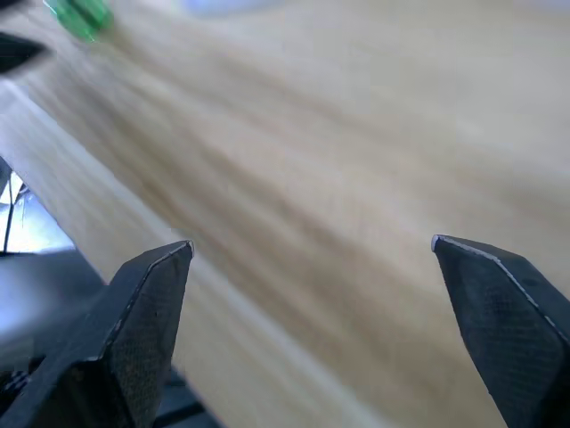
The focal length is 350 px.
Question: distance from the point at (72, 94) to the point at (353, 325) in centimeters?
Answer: 31.9 centimeters

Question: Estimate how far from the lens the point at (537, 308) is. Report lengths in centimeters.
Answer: 6.3 centimeters

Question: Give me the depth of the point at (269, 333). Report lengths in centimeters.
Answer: 16.6 centimeters

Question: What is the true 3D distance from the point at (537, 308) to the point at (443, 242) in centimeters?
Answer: 3.7 centimeters

